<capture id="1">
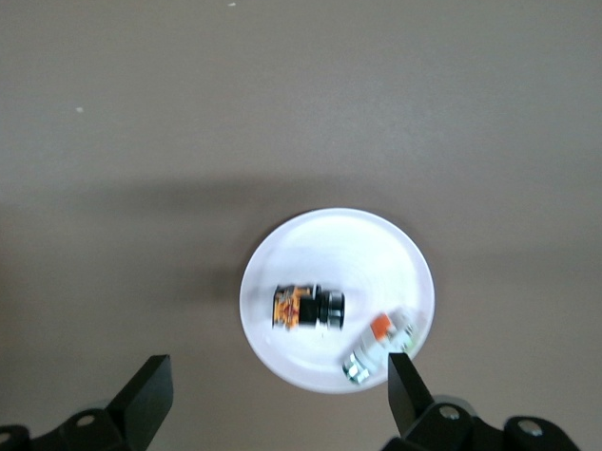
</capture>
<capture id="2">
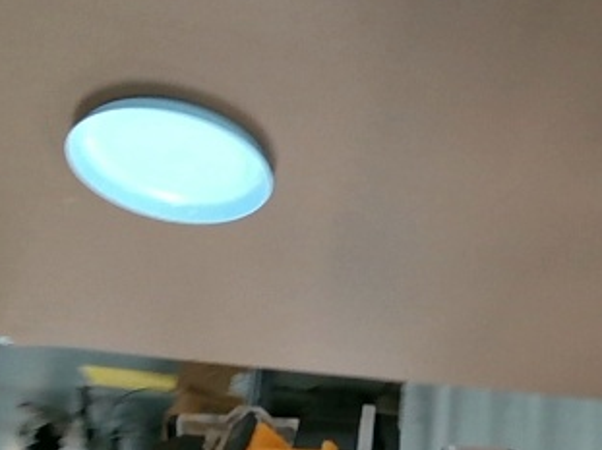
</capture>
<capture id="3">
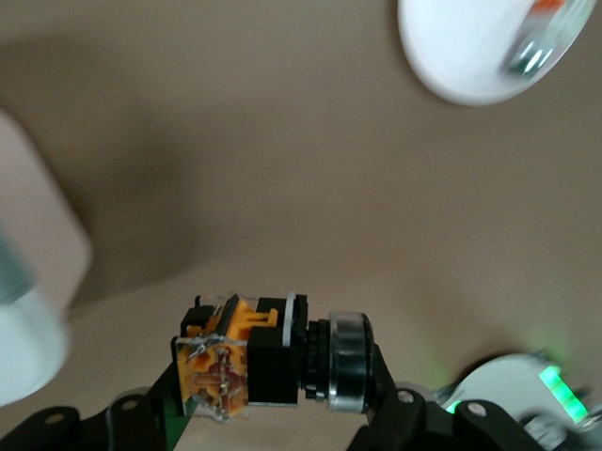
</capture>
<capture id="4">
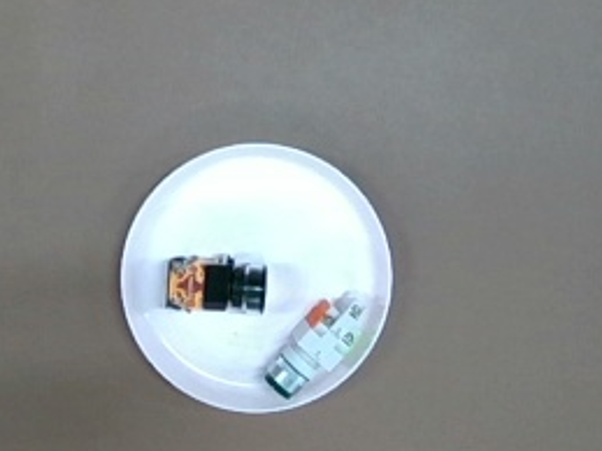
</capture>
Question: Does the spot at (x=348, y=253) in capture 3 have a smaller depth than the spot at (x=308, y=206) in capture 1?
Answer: no

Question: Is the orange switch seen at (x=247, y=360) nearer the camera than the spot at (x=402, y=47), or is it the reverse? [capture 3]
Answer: orange switch seen at (x=247, y=360)

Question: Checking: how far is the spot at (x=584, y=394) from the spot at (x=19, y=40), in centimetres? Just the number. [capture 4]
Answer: 46.7

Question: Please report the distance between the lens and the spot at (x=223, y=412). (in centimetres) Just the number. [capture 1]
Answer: 39.0

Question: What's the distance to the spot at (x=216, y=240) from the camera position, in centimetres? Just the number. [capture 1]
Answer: 35.7

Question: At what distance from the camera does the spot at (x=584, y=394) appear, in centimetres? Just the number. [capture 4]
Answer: 66.0

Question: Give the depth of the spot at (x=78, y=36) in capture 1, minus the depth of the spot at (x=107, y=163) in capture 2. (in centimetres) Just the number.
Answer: -43.4

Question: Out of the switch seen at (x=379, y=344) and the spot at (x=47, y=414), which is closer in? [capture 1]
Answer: switch seen at (x=379, y=344)

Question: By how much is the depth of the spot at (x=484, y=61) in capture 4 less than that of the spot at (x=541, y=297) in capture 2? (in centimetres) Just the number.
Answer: 28.4

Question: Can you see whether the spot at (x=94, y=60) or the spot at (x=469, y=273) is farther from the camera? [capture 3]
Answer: spot at (x=469, y=273)

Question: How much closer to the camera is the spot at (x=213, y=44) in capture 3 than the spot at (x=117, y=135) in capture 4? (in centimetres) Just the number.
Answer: 29.5

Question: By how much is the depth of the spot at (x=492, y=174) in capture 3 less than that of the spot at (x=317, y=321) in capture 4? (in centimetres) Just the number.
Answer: 20.2

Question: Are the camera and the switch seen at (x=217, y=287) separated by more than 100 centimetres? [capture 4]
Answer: no

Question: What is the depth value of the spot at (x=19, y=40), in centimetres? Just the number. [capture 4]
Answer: 60.2

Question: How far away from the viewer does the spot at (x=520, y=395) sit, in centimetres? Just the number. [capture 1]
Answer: 38.2

